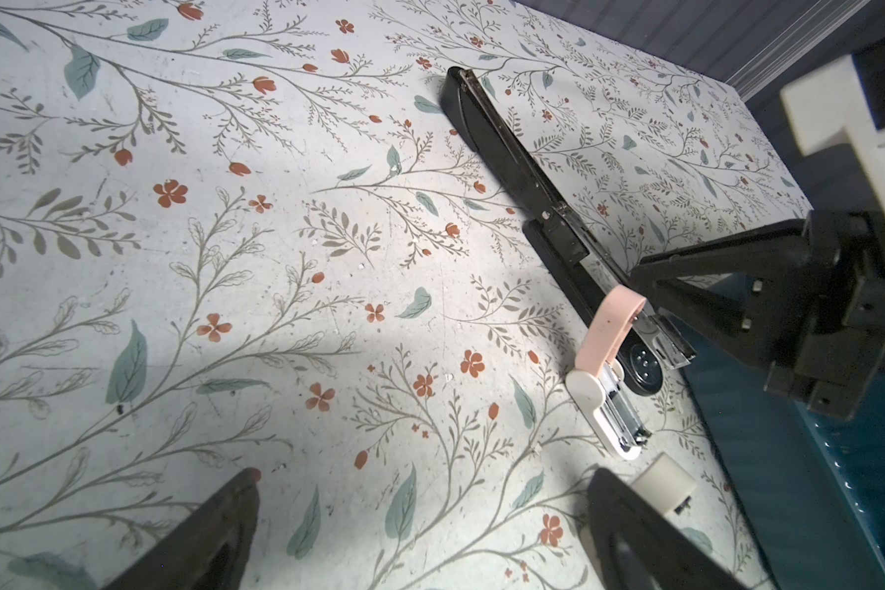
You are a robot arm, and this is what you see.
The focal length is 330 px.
The small pink stapler at column 595, row 379: still ahead of the fingertips after they advance 70 mm in the direction they face?
[a] Yes
[b] No
a
Please say whether the small pink stapler at column 595, row 379 lies to the right of the robot's hand.
[a] No
[b] Yes
b
